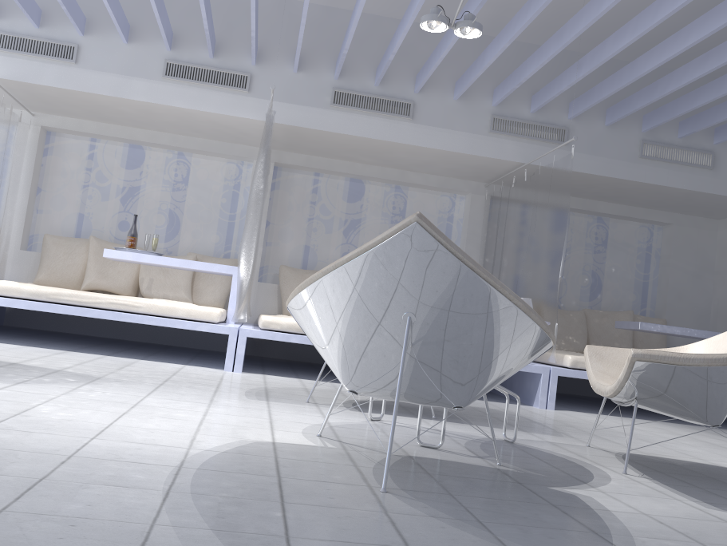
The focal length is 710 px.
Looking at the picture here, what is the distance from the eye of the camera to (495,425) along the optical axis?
144 inches

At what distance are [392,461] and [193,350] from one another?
4.31 metres

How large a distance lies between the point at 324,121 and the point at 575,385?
12.1 ft

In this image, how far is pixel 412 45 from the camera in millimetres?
6105

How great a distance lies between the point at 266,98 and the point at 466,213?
2.45m

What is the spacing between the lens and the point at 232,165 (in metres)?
7.01

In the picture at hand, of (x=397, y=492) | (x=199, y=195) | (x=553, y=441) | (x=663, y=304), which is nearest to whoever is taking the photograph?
(x=397, y=492)

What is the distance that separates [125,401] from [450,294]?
60.4 inches

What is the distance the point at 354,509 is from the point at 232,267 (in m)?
4.07

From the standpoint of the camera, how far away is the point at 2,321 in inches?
251

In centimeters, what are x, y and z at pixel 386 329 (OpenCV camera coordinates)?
(7, 17, 209)

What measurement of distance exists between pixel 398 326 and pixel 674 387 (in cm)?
125

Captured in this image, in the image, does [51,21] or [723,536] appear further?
[51,21]

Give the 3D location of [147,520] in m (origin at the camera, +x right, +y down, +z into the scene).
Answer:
(-0.42, 0.48, 1.37)

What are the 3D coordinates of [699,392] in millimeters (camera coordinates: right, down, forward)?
(1254, 445, 2677)

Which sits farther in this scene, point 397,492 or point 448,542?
point 397,492

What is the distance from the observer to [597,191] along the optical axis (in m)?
6.93

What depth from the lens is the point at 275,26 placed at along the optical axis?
5.93 meters

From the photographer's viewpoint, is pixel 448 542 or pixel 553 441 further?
pixel 553 441

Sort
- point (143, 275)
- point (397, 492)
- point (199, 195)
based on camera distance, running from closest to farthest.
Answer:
point (397, 492)
point (143, 275)
point (199, 195)

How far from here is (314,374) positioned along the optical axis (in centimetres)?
540

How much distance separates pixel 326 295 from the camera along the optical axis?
2.14 meters

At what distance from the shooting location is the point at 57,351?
4.55m
